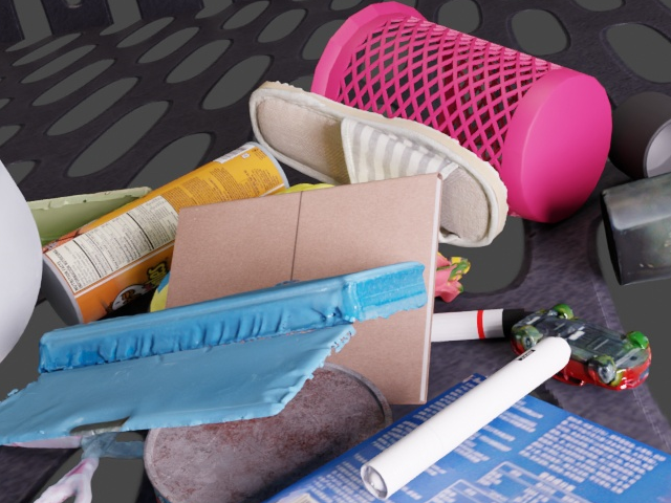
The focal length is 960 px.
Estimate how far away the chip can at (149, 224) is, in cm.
82.9
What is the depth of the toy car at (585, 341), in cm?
58.9
